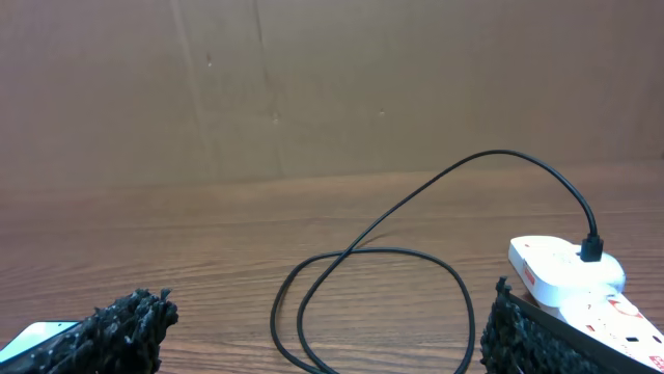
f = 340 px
Can you tell me the distance from the gripper's fingers to the socket near (565, 264)? [mm] Leave out the unit.
Answer:
278
